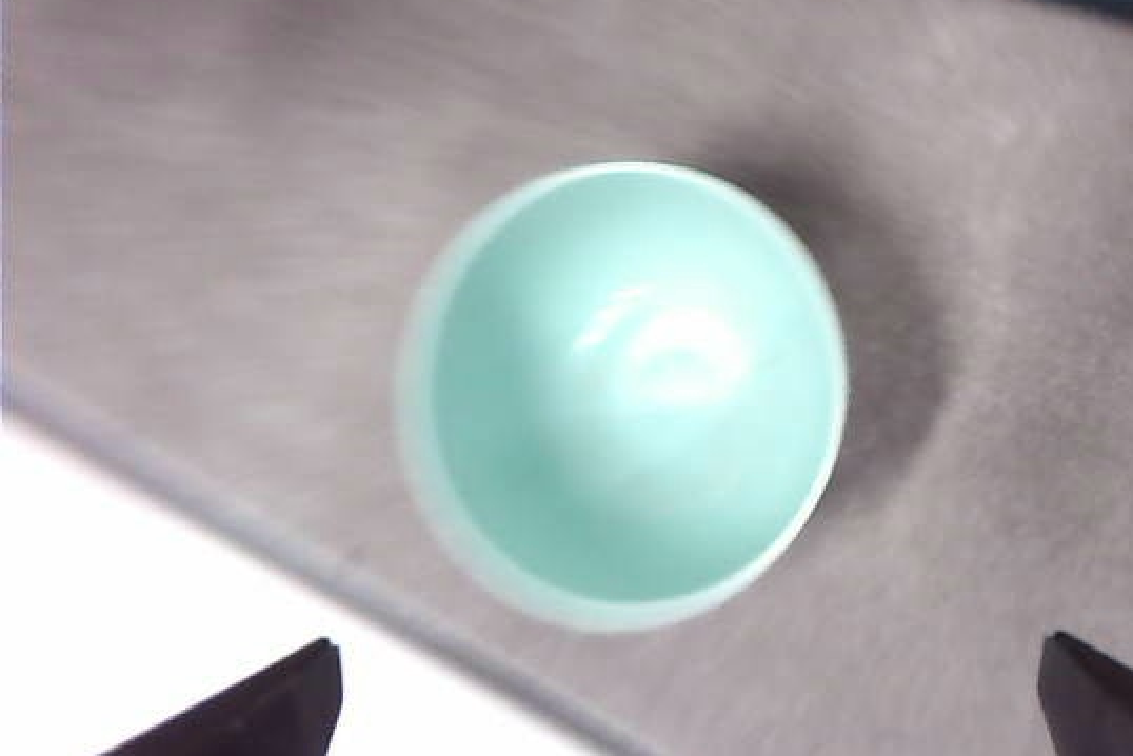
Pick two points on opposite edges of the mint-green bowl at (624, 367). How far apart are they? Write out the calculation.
Physical size ≈ 12.4 cm
Edges: (622, 163), (622, 628)
Size in pixels = 628 - 163 = 465 px
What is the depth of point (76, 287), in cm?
37.4
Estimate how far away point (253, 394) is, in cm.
34.7
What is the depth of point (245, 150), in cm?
35.2
